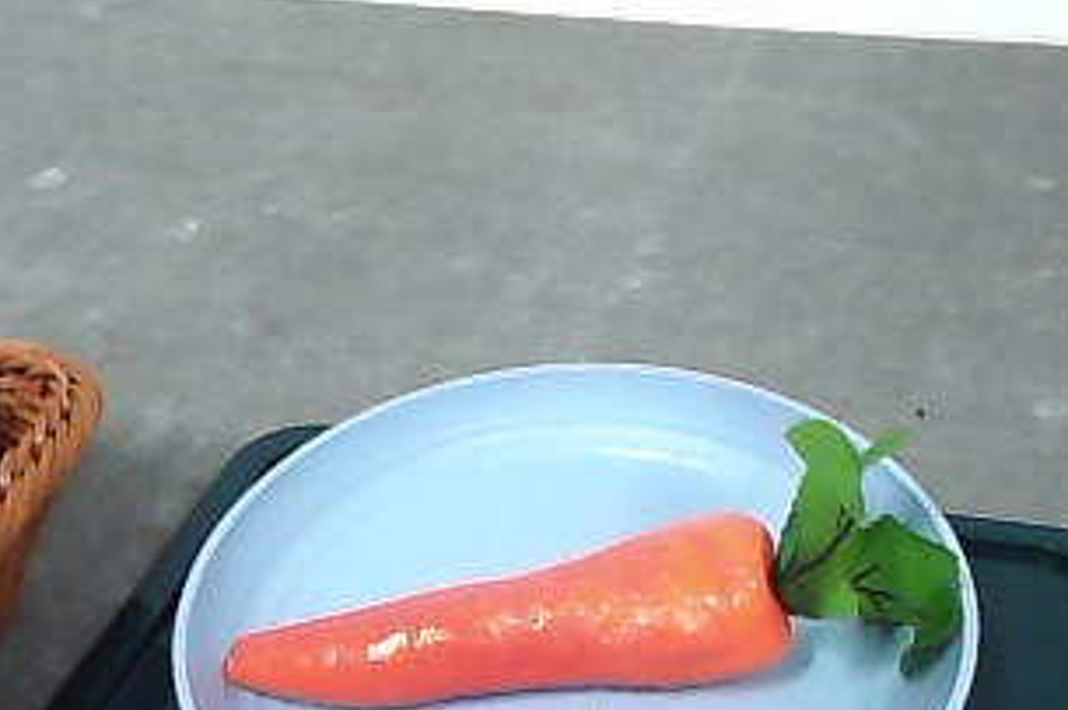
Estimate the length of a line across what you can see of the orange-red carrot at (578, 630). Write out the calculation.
Real size ≈ 11.7 cm
Edge pixels: (308, 698), (773, 582)
Apparent size = sqrt((773 - 308)^2 + (698 - 582)^2) = 479 px
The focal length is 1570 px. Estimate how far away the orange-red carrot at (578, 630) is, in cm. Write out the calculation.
Depth = focal length * real size / apparent size = 1570 * 11.7 / 479 = 38.3 cm
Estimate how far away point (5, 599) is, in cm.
42.7
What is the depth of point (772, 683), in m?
0.40
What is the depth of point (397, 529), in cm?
44.0
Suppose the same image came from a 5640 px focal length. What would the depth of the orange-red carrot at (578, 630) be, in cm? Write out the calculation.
Depth = focal length * real size / apparent size = 5640 * 11.7 / 479 = 137.8 cm
